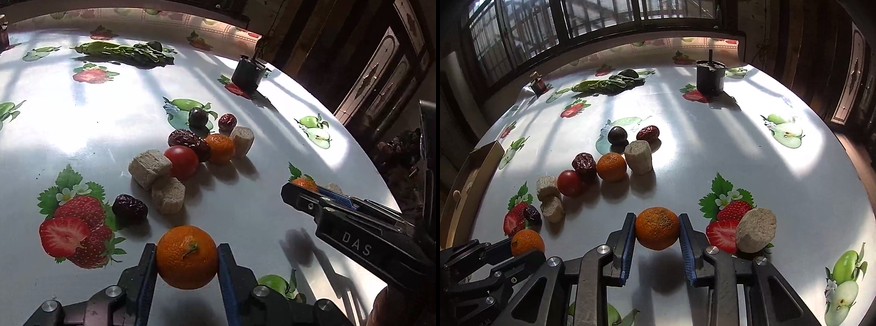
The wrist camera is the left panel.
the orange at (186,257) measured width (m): 0.032
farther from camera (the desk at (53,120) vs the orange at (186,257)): desk
